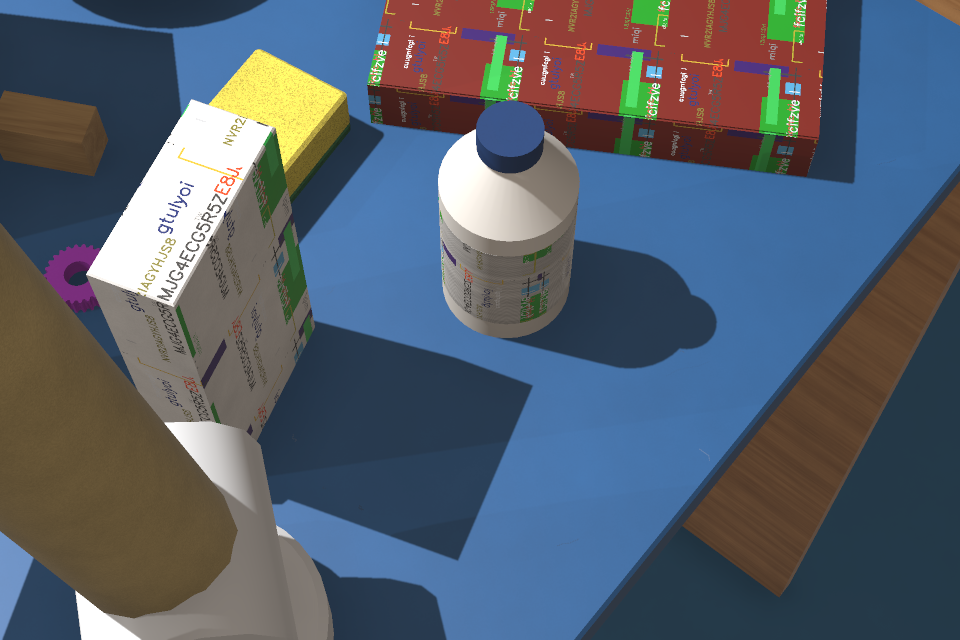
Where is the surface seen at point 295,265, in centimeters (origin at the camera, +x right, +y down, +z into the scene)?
(-8.6, -2.5, 72.3)

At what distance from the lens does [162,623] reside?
567 millimetres

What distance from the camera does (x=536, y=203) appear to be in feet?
2.29

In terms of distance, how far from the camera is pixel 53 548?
498mm

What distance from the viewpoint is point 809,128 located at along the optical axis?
804 millimetres

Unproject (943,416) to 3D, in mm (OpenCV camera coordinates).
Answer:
(523, 109, 1757)

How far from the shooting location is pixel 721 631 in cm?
163.9

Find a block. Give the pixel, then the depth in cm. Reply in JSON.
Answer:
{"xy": [51, 133], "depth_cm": 80.8}

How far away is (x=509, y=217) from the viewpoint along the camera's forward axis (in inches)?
27.47

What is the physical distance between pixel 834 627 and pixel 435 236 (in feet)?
3.24

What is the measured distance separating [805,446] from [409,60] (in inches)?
26.82

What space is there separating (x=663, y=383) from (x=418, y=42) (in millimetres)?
225

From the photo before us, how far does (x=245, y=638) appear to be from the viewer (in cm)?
57.7

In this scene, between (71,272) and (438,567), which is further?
(71,272)

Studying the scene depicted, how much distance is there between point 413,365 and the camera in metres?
0.78

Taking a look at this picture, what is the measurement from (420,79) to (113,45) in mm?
185

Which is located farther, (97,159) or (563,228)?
(97,159)

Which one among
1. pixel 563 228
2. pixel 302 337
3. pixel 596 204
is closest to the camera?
pixel 563 228
